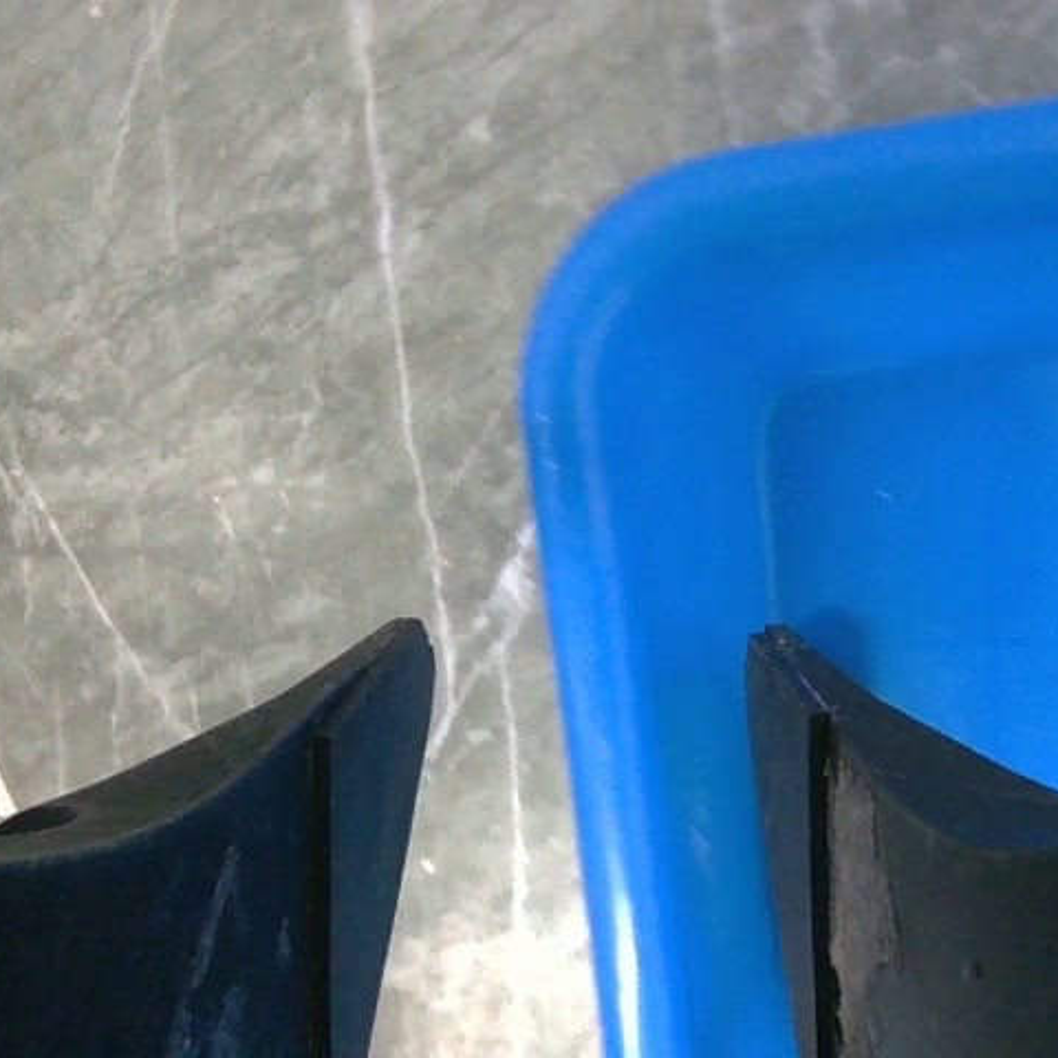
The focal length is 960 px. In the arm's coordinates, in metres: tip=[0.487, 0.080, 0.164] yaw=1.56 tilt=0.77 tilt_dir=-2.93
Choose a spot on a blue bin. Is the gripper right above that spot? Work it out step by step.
Blue bin: pixel (1030, 395)
Spot straight below the gripper: (630, 602)
Gap right in the picture ≈ 0.092 m
Gap up in the picture ≈ 0.040 m
Picture right, in the arm's axes = (cos(yaw), sin(yaw)) = (cos(1.56), sin(1.56)) = (0.011, 1.000)
Picture up, in the arm's axes = (-sin(yaw), cos(yaw)) = (-1.000, 0.011)
Move = gap right * picture right + gap up * picture up = 0.092 * (0.011, 1.000) + 0.040 * (-1.000, 0.011) = (-0.039, 0.092) m
Target = tip + move = (0.487, 0.080) + (-0.039, 0.092) = (0.448, 0.172) m
Length of the move = sqrt((-0.039)^2 + 0.092^2) = 0.100 m
Lined up (within 0.02 m)? 0.100 >= 0.02, so no
